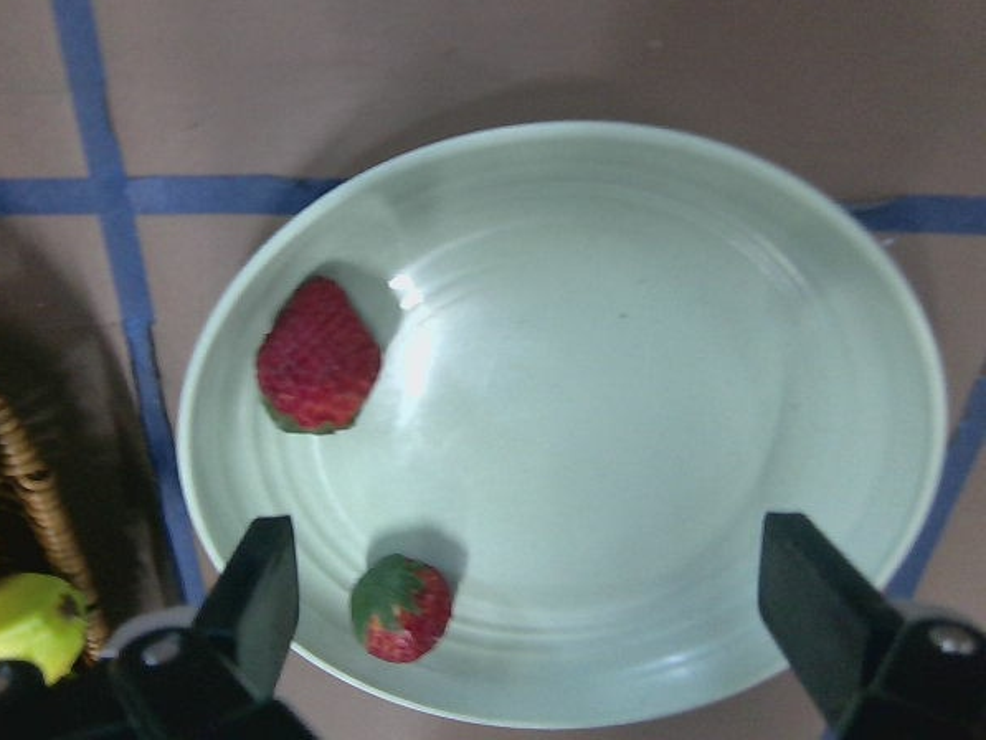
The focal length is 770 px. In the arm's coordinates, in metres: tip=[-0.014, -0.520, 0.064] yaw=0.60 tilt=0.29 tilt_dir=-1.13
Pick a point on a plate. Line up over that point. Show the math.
Plate: at (653, 347)
Going straight down, the gripper lands at: (527, 380)
Gap right in the picture ≈ 0.033 m
Gap up in the picture ≈ 0.011 m
Picture right, in the arm's axes = (cos(yaw), sin(yaw)) = (cos(0.60), sin(0.60)) = (0.825, 0.565)
Picture up, in the arm's axes = (-sin(yaw), cos(yaw)) = (-0.565, 0.825)
Move = gap right · picture right + gap up · picture up = 0.033 · (0.825, 0.565) + 0.011 · (-0.565, 0.825) = (0.021, 0.028) m
New position = tip + move = (-0.014, -0.520) + (0.021, 0.028) = (0.007, -0.492) m
Distance to move = √(0.021² + 0.028²) = 0.035 m
Lined up to begin with (within 0.02 m)? 0.035 ≥ 0.02, so no
